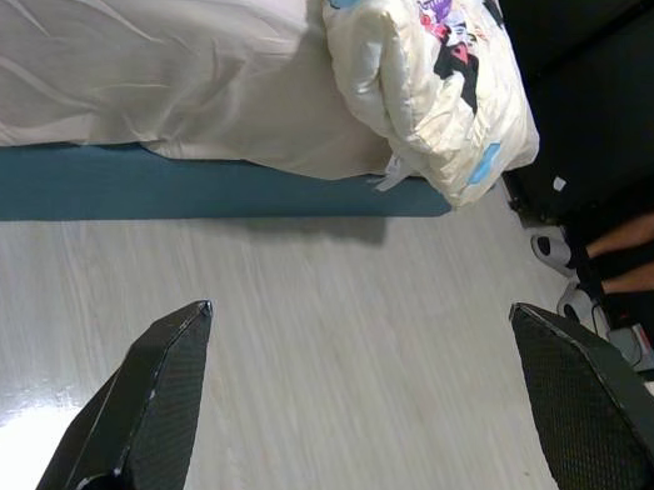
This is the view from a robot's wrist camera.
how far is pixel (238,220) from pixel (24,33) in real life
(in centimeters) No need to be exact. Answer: 60 cm
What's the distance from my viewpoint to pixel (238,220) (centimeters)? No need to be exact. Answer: 101 cm
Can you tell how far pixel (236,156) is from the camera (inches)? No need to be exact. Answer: 29 in
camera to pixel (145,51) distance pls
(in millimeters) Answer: 496 mm
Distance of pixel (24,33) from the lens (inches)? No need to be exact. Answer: 17 in
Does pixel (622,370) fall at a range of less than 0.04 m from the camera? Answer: nope
